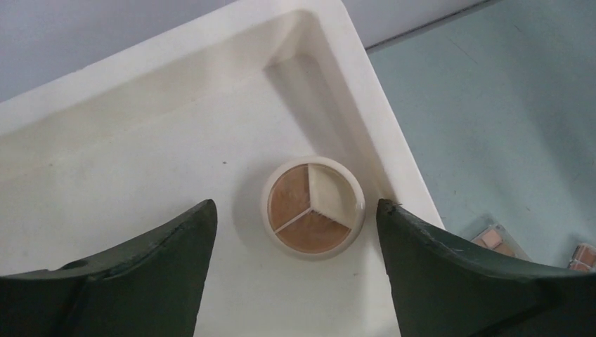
Compute the depth of the round compact at column 313, row 196 in camera coordinates.
=> Its depth is about 14.0 centimetres.
I'd like to know the width of the round compact at column 313, row 196.
=> That'd be about 4.6 centimetres.
